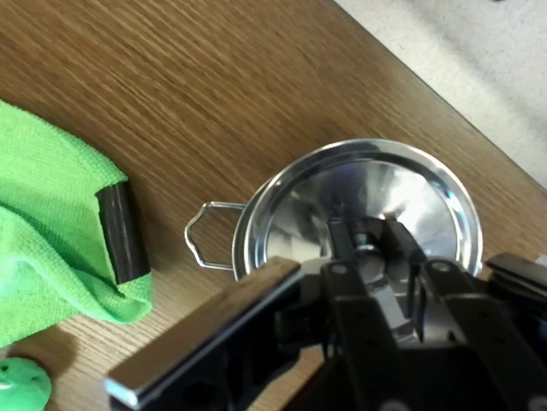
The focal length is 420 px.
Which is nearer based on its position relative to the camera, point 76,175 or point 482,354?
point 482,354

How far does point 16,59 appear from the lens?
0.699ft

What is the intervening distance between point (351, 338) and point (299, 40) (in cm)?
16.0

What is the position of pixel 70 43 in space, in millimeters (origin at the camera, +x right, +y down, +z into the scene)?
(-98, -78, 210)

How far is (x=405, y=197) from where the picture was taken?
175 mm

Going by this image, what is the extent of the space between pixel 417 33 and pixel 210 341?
0.904 m

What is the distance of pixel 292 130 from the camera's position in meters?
0.218

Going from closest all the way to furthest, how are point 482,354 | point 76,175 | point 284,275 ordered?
point 482,354 → point 284,275 → point 76,175

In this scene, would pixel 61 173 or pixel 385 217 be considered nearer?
pixel 385 217

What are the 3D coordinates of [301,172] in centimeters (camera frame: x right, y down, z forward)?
(1.2, -1.4, 17.3)

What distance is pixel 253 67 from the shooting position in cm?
20.9

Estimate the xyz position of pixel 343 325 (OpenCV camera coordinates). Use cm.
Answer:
(1.6, 2.7, 9.3)

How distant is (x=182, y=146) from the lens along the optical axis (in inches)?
8.82

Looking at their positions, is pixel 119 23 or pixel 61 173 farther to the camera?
pixel 61 173

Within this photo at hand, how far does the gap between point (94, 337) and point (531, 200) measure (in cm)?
27.0

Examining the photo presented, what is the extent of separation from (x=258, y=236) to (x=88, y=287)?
0.099 metres

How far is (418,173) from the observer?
0.563 ft

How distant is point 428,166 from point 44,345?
245 millimetres

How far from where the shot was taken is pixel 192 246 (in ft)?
0.789

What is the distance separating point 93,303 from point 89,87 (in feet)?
0.356

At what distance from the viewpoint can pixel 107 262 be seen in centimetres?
24.0

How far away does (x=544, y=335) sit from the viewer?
0.361ft

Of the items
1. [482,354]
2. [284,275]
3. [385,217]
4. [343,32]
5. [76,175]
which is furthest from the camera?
[76,175]
